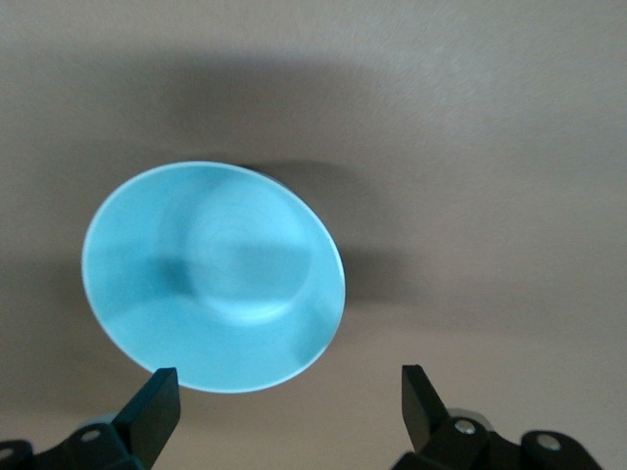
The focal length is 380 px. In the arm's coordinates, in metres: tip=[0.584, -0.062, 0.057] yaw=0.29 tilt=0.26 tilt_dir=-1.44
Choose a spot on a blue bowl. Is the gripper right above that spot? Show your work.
Blue bowl: at (214, 274)
Spot straight below the gripper: (297, 322)
Gap right in the picture: about -0.049 m
Gap up in the picture: about 0.018 m
Picture right, in the arm's axes = (cos(yaw), sin(yaw)) = (cos(0.29), sin(0.29)) = (0.958, 0.286)
Picture up, in the arm's axes = (-sin(yaw), cos(yaw)) = (-0.286, 0.958)
Move = gap right * picture right + gap up * picture up = -0.049 * (0.958, 0.286) + 0.018 * (-0.286, 0.958) = (-0.052, 0.003) m
Goal = tip + move = (0.584, -0.062) + (-0.052, 0.003) = (0.532, -0.059) m
Distance to move = sqrt((-0.052)^2 + 0.003^2) = 0.052 m
Lined up (within 0.02 m)? 0.052 >= 0.02, so no
